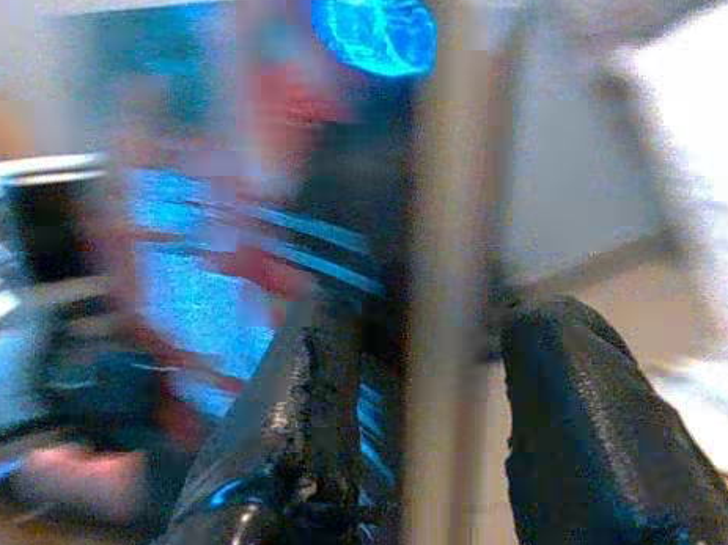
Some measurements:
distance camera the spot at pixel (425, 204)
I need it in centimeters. 8.8 centimeters.
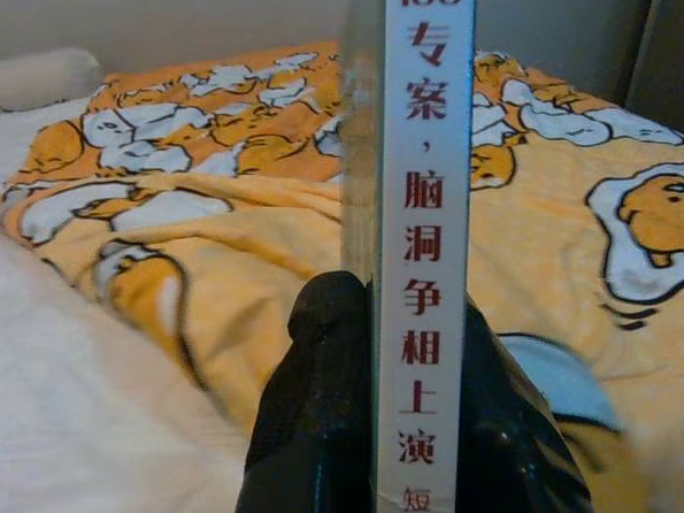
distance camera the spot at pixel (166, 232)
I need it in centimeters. 39.4 centimeters.
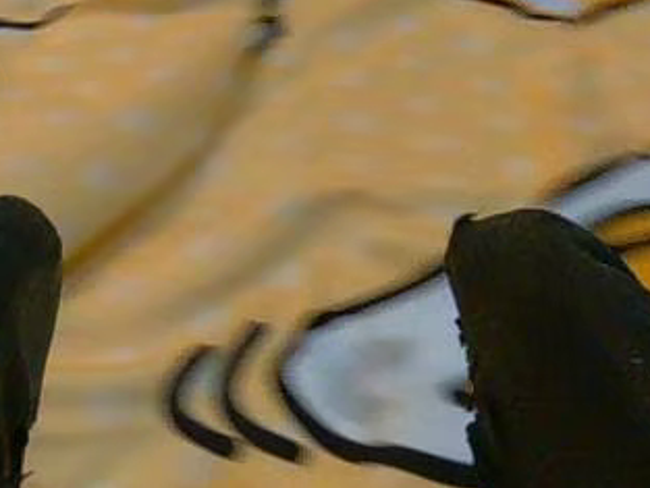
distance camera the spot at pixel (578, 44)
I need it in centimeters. 32.5 centimeters.
